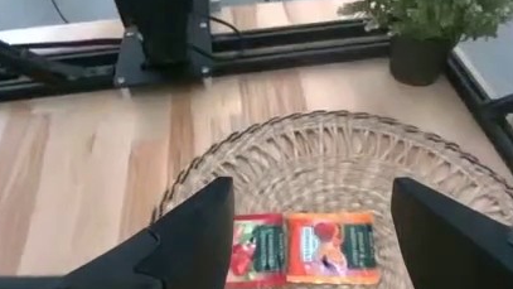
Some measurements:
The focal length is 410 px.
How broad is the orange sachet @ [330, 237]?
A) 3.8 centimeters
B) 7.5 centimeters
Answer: B
